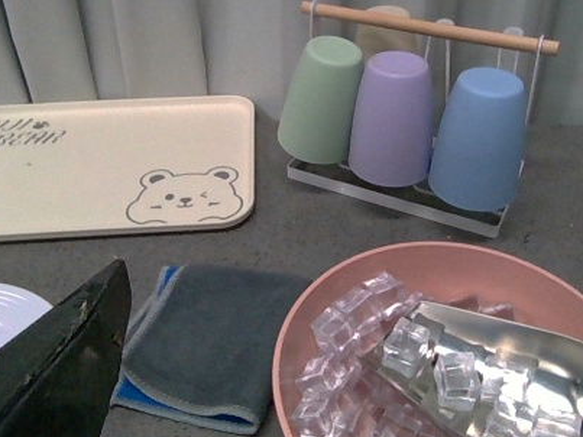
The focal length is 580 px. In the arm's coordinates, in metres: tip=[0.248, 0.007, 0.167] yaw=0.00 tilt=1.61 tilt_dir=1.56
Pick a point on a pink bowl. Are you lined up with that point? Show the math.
Pink bowl: at (446, 272)
Spot straight below the gripper: below the image
Offset right in the image ≈ 0.081 m
Offset up in the image ≈ 0.228 m
Image right, in the arm's axes = (cos(yaw), sin(yaw)) = (cos(0.00), sin(0.00)) = (1.000, 0.000)
Image up, in the arm's axes = (-sin(yaw), cos(yaw)) = (0.000, 1.000)
Move = offset right × image right + offset up × image up = 0.081 × (1.000, 0.000) + 0.228 × (0.000, 1.000) = (0.081, 0.228) m
New position = tip + move = (0.248, 0.007) + (0.081, 0.228) = (0.329, 0.235) m
Length of the move = √(0.081² + 0.228²) = 0.242 m
Lined up (within 0.02 m)? 0.242 ≥ 0.02, so no
